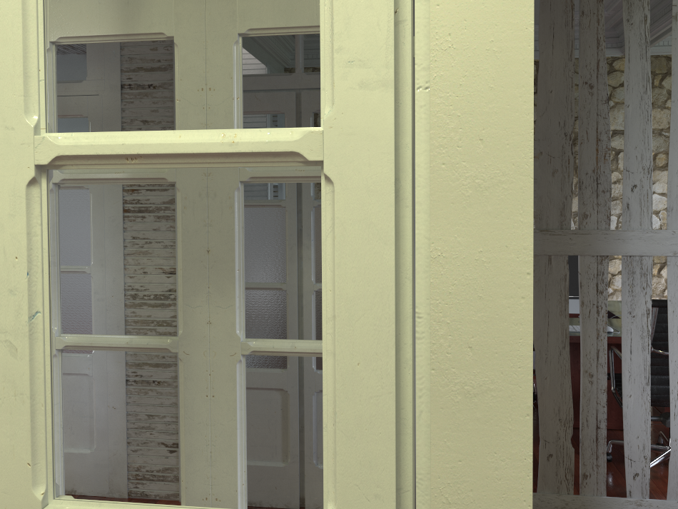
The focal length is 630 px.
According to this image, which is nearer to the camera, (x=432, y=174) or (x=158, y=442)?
(x=432, y=174)

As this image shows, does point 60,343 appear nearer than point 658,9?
Yes

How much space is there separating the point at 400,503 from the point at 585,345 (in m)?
2.51

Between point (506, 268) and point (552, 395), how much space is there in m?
2.63

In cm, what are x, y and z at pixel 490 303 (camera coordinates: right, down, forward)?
(15, 5, 63)

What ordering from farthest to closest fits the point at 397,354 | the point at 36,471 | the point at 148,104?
the point at 148,104 > the point at 36,471 > the point at 397,354

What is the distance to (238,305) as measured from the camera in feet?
5.27

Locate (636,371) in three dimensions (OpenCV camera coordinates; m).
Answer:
(1.38, 0.54, 2.97)

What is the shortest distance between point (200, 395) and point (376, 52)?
3.93 feet

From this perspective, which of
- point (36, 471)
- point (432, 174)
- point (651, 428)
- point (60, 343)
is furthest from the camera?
point (651, 428)

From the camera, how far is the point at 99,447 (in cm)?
335

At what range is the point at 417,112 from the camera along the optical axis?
2.17 ft

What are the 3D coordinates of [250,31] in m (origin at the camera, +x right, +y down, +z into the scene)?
(-0.22, -0.55, 1.54)

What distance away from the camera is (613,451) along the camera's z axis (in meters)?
3.92

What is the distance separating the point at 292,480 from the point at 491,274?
2843 mm

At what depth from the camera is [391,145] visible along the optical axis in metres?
0.67

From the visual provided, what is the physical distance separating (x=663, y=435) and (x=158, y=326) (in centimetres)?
294

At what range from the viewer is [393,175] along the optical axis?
670 millimetres

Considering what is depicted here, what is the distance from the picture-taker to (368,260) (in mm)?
682

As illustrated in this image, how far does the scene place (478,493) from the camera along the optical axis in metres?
0.65

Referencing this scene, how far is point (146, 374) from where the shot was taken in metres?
3.28

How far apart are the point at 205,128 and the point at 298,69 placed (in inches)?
62.1

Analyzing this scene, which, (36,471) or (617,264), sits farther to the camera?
(617,264)
